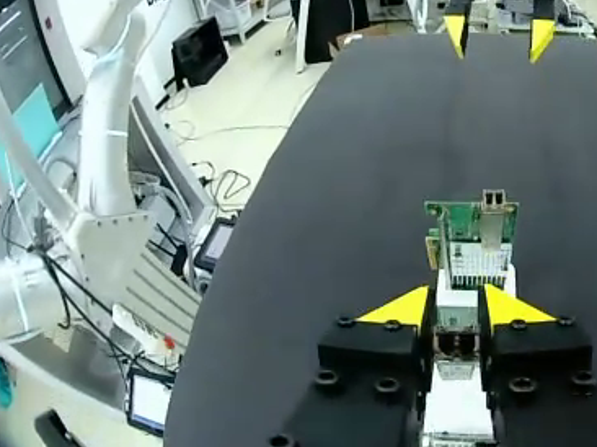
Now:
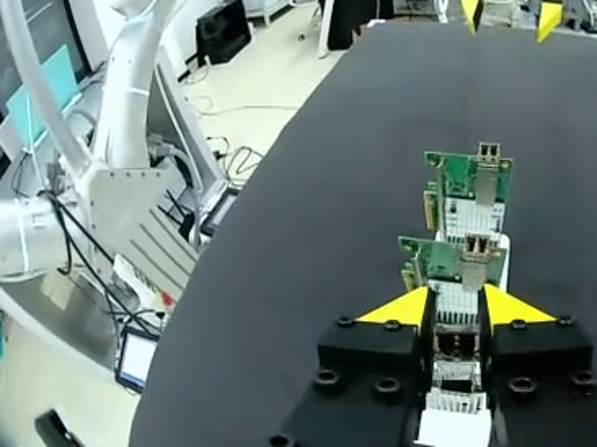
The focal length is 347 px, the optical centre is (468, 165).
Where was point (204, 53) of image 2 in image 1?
[182, 75]
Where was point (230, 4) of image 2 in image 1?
[204, 24]
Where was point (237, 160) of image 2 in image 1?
[224, 185]
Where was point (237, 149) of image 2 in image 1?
[223, 173]
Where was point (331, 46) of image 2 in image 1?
[309, 60]
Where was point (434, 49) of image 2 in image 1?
[416, 64]
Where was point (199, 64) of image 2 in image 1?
[178, 88]
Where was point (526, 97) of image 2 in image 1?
[515, 108]
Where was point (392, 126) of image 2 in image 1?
[380, 152]
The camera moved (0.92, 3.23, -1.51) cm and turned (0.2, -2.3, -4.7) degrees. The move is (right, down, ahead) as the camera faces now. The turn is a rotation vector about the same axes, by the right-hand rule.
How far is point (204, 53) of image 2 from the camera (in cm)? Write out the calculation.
Same point in image 1: (182, 75)
Lens distortion: too large to triangulate
Depth ≈ 241.3 cm
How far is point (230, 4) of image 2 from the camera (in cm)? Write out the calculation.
Same point in image 1: (204, 24)
Lens distortion: too large to triangulate
Depth ≈ 241.6 cm
